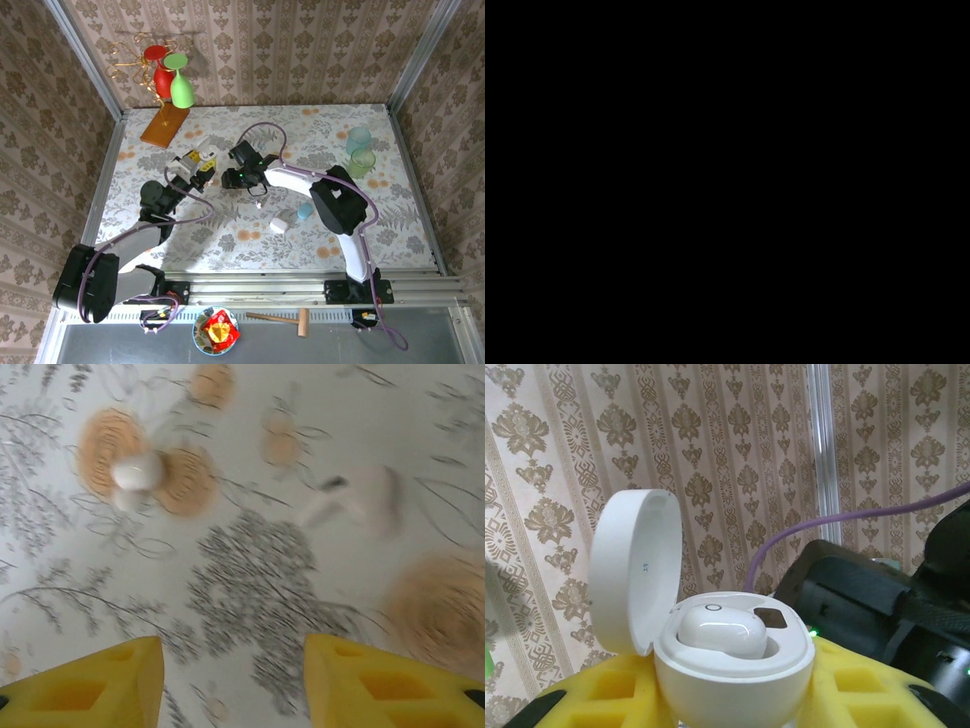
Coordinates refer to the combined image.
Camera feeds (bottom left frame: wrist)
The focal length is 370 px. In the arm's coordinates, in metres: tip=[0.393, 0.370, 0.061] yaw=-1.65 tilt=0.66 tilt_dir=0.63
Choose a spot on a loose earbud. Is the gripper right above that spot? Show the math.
Loose earbud: at (140, 471)
Going straight down, the gripper lands at: (287, 615)
Offset right in the image ≈ -0.053 m
Offset up in the image ≈ 0.054 m
Image right, in the arm's axes = (cos(yaw), sin(yaw)) = (cos(-1.65), sin(-1.65)) = (-0.079, -0.997)
Image up, in the arm's axes = (-sin(yaw), cos(yaw)) = (0.997, -0.079)
Move = offset right · image right + offset up · image up = -0.053 · (-0.079, -0.997) + 0.054 · (0.997, -0.079) = (0.058, 0.049) m
Goal = tip + move = (0.393, 0.370) + (0.058, 0.049) = (0.451, 0.419) m
Length of the move = √(0.058² + 0.049²) = 0.076 m
Lined up (within 0.02 m)? 0.076 ≥ 0.02, so no
